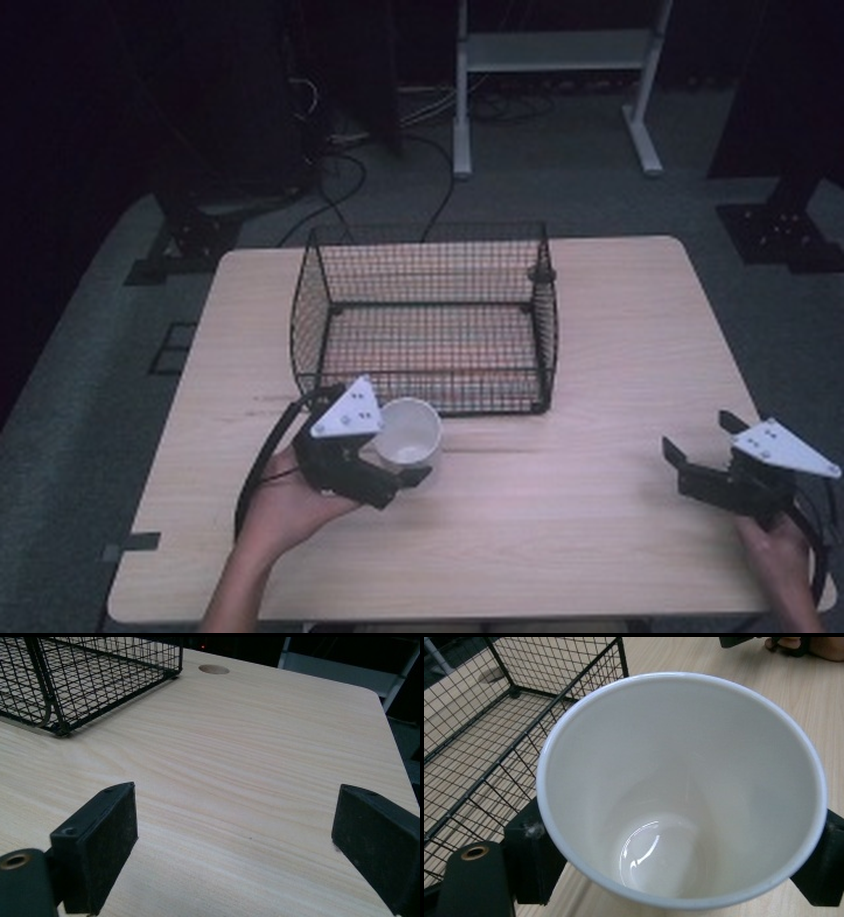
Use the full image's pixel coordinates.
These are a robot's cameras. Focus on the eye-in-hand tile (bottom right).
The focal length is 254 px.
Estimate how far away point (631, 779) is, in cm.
10.4
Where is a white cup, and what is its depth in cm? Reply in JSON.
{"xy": [682, 789], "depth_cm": 11.6}
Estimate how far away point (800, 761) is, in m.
0.06
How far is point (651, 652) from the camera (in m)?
0.42
